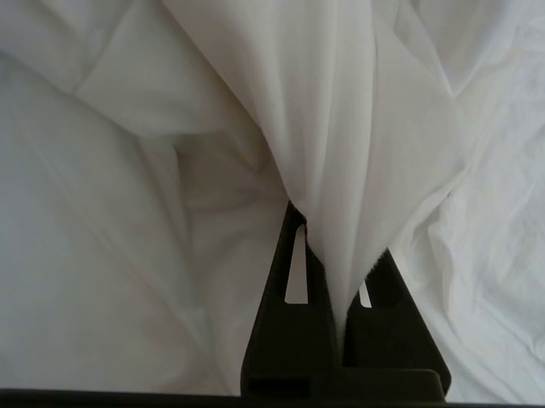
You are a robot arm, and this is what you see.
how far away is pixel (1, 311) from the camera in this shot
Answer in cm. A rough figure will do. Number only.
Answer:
19
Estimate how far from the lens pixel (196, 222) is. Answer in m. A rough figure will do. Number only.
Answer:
0.19
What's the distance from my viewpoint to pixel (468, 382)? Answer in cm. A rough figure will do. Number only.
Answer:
18
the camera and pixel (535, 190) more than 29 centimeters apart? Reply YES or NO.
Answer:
NO
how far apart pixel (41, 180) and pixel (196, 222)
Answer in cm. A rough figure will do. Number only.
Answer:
8
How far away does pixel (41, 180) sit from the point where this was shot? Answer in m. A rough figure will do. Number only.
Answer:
0.18
